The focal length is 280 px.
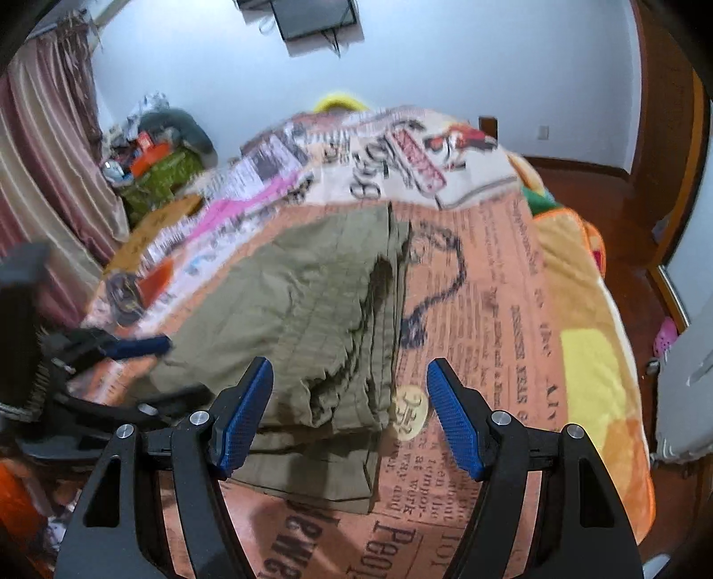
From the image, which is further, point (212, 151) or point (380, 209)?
point (212, 151)

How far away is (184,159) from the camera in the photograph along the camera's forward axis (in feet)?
4.57

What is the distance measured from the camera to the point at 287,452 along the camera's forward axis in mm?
140

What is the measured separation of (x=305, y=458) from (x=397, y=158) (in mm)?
562

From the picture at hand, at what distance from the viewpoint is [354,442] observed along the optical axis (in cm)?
14.5

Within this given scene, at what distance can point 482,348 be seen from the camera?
21.5 cm

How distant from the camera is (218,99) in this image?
4.054ft

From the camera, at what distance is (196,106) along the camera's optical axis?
4.103ft

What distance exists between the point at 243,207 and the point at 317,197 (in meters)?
0.16

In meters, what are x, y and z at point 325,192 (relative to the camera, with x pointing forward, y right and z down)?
(0.458, -0.040, -0.180)

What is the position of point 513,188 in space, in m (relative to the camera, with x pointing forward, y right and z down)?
(0.345, 0.253, -0.165)

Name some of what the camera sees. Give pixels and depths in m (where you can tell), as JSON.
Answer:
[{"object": "green bag", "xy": [164, 174], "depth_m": 1.246}, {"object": "pants", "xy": [321, 303]}]

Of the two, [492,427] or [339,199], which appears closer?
[492,427]

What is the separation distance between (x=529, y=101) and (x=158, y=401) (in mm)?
1913

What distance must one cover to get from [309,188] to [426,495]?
0.48 meters

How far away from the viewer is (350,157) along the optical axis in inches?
22.90

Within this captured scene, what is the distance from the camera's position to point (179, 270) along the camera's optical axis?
0.43 m

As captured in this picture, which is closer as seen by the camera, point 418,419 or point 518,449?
point 518,449
